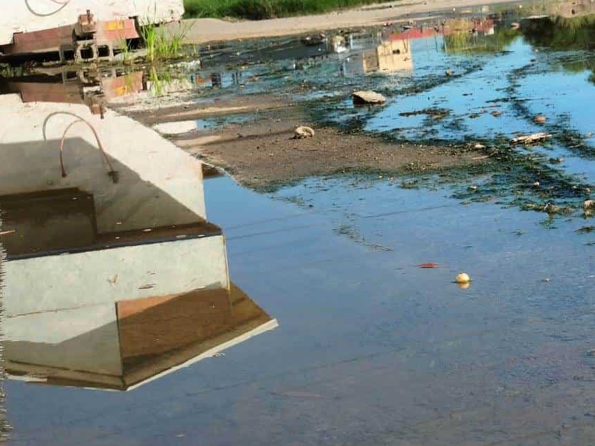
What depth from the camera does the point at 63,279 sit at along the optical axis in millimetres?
5797

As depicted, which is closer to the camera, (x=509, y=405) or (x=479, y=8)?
(x=509, y=405)

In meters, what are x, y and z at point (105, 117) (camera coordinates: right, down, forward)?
(-1.89, -1.05, 11.60)

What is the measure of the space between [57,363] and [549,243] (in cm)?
227

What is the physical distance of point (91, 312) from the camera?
5.22 metres

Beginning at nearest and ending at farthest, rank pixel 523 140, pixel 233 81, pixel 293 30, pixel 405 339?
pixel 405 339 → pixel 523 140 → pixel 233 81 → pixel 293 30

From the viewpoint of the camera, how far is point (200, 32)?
2183 centimetres

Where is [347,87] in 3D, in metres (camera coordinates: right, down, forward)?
(0.52, -1.40, 11.94)

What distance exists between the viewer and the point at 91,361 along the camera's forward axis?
4.59 metres

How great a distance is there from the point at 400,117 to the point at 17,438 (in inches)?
240

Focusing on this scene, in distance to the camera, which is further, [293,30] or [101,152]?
[293,30]

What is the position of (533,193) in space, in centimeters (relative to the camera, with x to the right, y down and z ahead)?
(131, -16, 636)

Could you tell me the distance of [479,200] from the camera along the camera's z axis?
635cm

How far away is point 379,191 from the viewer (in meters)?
6.95

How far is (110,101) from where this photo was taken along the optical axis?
13.0 m

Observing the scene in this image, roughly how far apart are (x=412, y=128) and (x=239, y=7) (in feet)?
53.7

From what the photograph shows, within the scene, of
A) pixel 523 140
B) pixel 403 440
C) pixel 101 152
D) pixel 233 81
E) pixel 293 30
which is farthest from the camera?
pixel 293 30

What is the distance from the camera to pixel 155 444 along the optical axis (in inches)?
146

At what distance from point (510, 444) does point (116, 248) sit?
10.6ft

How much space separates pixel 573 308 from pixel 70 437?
192cm

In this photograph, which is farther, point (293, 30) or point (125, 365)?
point (293, 30)

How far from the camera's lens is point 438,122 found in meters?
9.05

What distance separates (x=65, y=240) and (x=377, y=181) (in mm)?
1924
